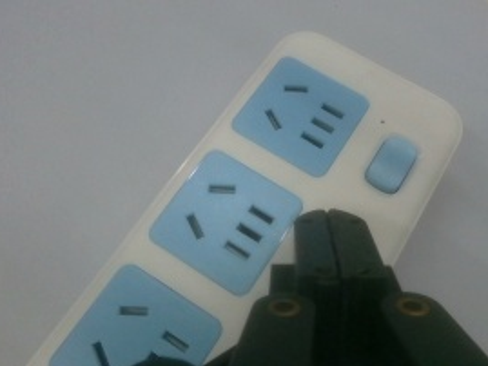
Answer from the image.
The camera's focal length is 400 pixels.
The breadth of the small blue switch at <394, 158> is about 1 cm.
